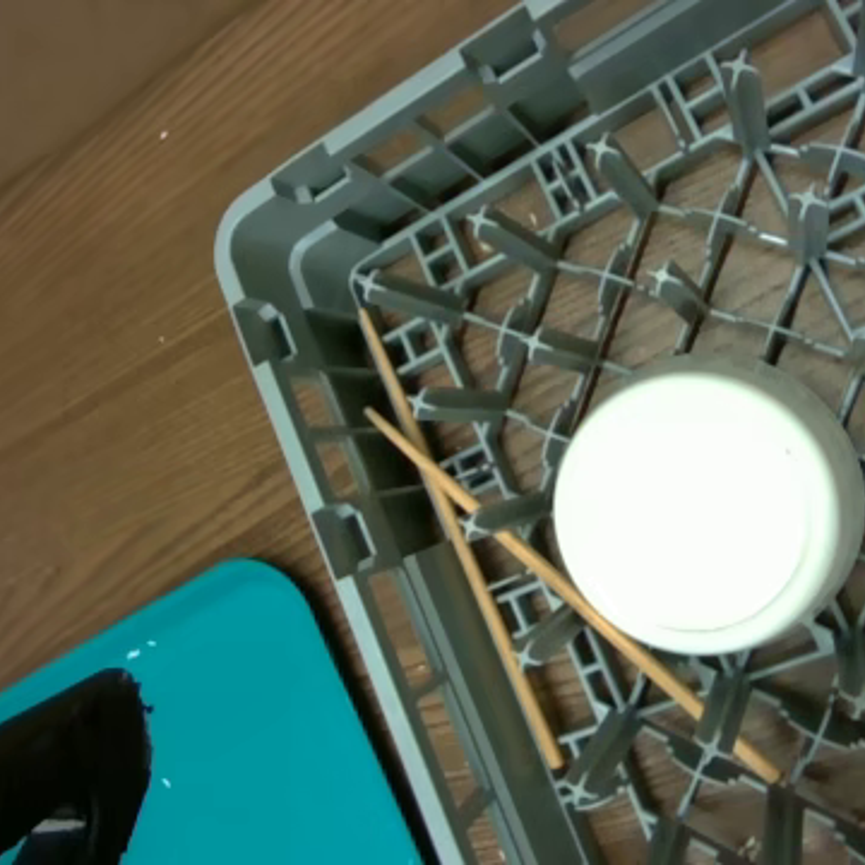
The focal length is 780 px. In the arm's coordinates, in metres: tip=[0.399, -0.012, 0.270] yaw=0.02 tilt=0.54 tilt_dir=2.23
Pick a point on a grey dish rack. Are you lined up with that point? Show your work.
Grey dish rack: pixel (678, 176)
Spot straight below the gripper: (696, 532)
Error right in the image ≈ -0.020 m
Error up in the image ≈ 0.151 m
Image right, in the arm's axes = (cos(yaw), sin(yaw)) = (cos(0.02), sin(0.02)) = (1.000, 0.020)
Image up, in the arm's axes = (-sin(yaw), cos(yaw)) = (-0.020, 1.000)
Move = error right × image right + error up × image up = -0.020 × (1.000, 0.020) + 0.151 × (-0.020, 1.000) = (-0.023, 0.151) m
Goal = tip + move = (0.399, -0.012) + (-0.023, 0.151) = (0.376, 0.139) m
Distance to move = √((-0.023)² + 0.151²) = 0.153 m
Lined up (within 0.02 m)? 0.153 ≥ 0.02, so no
